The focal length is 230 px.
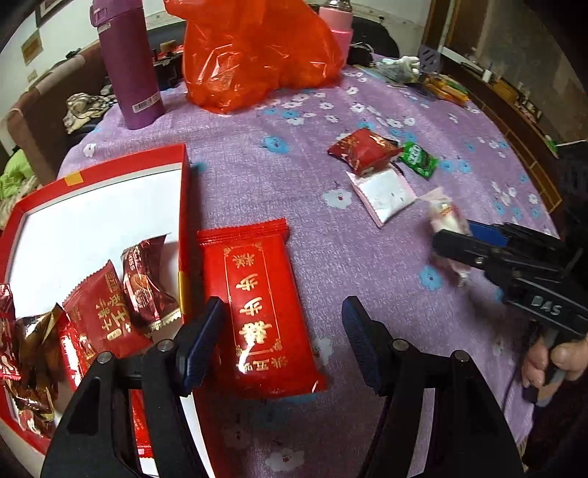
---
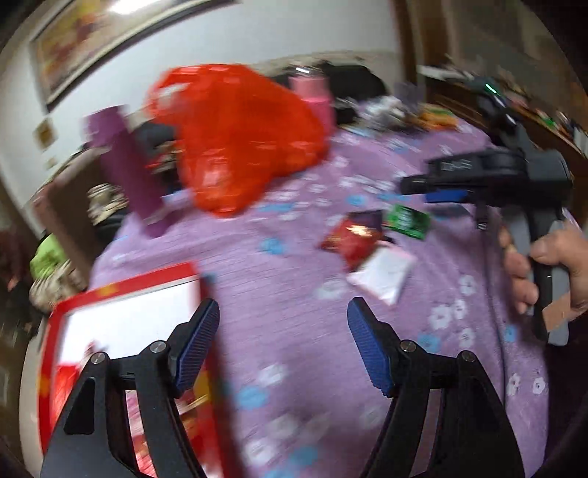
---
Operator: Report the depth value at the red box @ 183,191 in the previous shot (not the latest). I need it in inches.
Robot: 6.0 in
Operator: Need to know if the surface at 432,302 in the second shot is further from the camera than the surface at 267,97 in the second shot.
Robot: no
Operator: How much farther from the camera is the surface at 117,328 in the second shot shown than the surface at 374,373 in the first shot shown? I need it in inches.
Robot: 5.1 in
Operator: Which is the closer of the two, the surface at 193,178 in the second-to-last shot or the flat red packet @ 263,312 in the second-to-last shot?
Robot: the flat red packet @ 263,312 in the second-to-last shot
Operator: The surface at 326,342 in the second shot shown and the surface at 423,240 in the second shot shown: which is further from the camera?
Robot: the surface at 423,240 in the second shot shown
